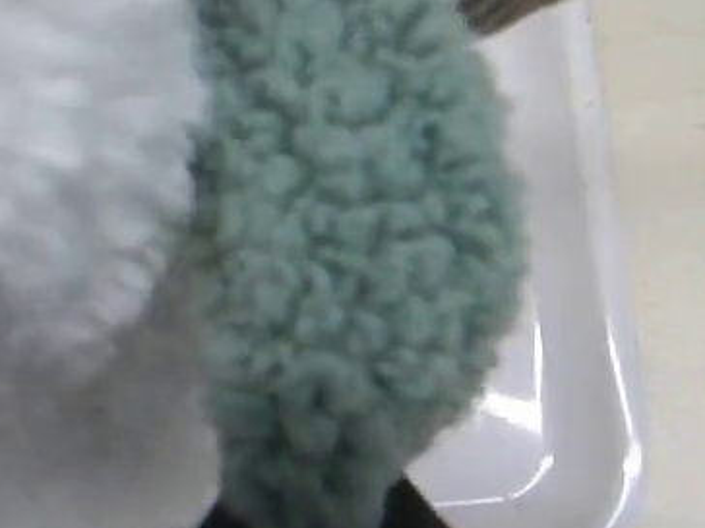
depth reading for pixel column 684, row 354: 22.5 cm
sensor-to-pixel column 657, row 14 distance: 24.3 cm
measured depth of pixel column 700, row 258: 23.0 cm
